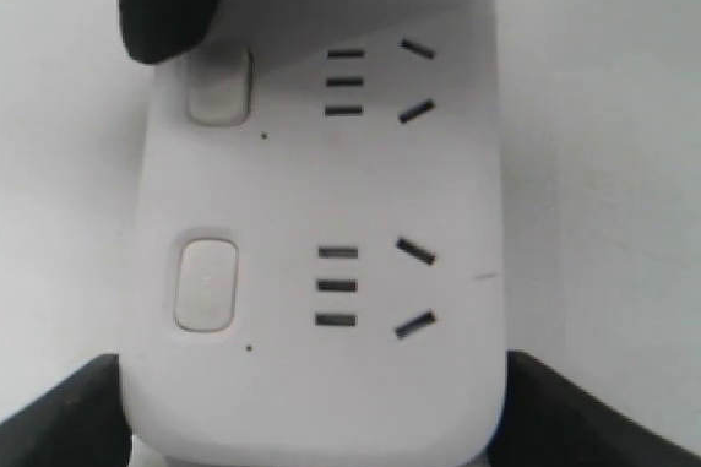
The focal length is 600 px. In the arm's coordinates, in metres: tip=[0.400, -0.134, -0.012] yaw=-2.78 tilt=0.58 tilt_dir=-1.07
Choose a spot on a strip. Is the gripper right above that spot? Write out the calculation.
Strip: at (321, 362)
Spot straight below the gripper: (314, 421)
Error right in the image ≈ 0.002 m
Error up in the image ≈ 0.011 m
Image right, in the arm's axes = (cos(yaw), sin(yaw)) = (cos(-2.78), sin(-2.78)) = (-0.935, -0.354)
Image up, in the arm's axes = (-sin(yaw), cos(yaw)) = (0.354, -0.935)
Move = error right * image right + error up * image up = 0.002 * (-0.935, -0.354) + 0.011 * (0.354, -0.935) = (0.002, -0.011) m
Goal = tip + move = (0.400, -0.134) + (0.002, -0.011) = (0.402, -0.145) m
Length of the move = sqrt(0.002^2 + (-0.011)^2) = 0.011 m
Lined up (within 0.02 m)? 0.011 < 0.02, so yes
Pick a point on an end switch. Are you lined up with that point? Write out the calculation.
End switch: at (206, 283)
Spot straight below the gripper: (314, 421)
Error right in the image ≈ -0.020 m
Error up in the image ≈ 0.026 m
Image right, in the arm's axes = (cos(yaw), sin(yaw)) = (cos(-2.78), sin(-2.78)) = (-0.935, -0.354)
Image up, in the arm's axes = (-sin(yaw), cos(yaw)) = (0.354, -0.935)
Move = error right * image right + error up * image up = -0.020 * (-0.935, -0.354) + 0.026 * (0.354, -0.935) = (0.028, -0.017) m
Goal = tip + move = (0.400, -0.134) + (0.028, -0.017) = (0.428, -0.151) m
Length of the move = sqrt(0.028^2 + (-0.017)^2) = 0.033 m
Lined up (within 0.02 m)? 0.033 >= 0.02, so no
